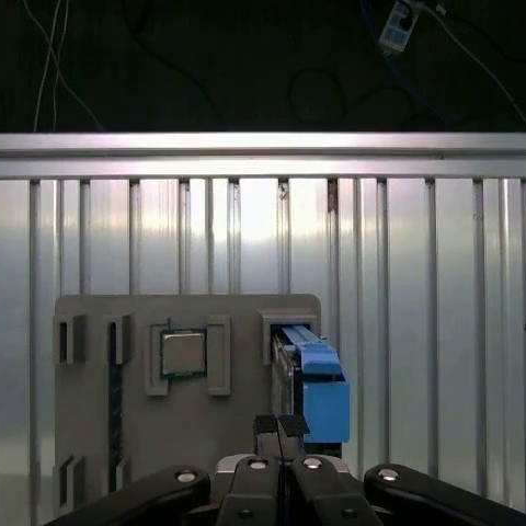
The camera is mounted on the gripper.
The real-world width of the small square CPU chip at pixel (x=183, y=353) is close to 3 centimeters.
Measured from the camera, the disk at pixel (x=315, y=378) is 19 centimeters away.
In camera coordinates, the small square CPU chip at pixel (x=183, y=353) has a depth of 33 centimeters.
